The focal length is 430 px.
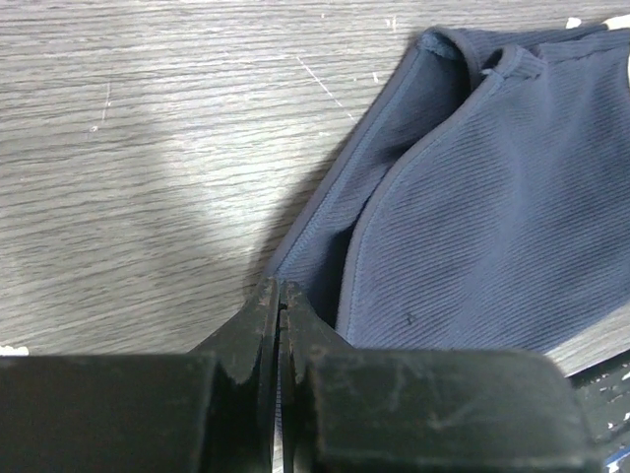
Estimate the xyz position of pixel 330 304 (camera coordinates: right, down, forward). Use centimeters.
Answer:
(0.6, 2.7, 17.4)

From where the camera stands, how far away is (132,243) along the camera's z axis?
0.142 metres

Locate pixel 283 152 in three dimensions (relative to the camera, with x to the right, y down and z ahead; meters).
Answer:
(-0.012, -0.032, 0.161)

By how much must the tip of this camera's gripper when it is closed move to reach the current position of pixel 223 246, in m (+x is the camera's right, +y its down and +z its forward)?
(-0.020, -0.015, 0.007)

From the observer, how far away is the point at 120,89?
133mm

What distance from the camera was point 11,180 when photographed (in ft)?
0.406

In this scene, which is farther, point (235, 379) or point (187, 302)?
point (187, 302)

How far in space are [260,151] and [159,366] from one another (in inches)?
5.16

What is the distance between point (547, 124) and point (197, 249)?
17.0cm

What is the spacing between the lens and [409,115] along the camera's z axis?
0.589ft

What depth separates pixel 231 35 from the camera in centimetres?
14.7

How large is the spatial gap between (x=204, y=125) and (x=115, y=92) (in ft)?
0.099

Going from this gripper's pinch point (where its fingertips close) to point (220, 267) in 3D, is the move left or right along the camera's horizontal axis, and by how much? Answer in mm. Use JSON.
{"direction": "left", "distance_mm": 22}

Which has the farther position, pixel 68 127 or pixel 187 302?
pixel 187 302

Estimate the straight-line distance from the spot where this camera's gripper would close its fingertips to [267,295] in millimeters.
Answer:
25

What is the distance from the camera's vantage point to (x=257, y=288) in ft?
0.427

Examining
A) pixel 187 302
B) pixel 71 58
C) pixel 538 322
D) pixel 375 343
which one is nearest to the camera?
pixel 71 58

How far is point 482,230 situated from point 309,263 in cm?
8.1

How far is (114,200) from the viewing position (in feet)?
0.451

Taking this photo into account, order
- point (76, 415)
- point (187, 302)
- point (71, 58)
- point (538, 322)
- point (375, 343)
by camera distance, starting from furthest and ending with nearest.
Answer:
1. point (538, 322)
2. point (375, 343)
3. point (187, 302)
4. point (71, 58)
5. point (76, 415)

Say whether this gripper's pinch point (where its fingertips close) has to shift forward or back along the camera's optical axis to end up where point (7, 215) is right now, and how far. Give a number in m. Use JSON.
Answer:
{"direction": "back", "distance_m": 0.024}

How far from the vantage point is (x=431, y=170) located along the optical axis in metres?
0.181

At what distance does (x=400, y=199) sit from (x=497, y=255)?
0.188ft

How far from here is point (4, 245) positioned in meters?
0.125

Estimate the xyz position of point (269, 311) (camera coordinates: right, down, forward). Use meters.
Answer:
(-0.012, 0.019, 0.107)

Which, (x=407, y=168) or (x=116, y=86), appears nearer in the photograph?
(x=116, y=86)

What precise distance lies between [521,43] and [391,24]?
66mm
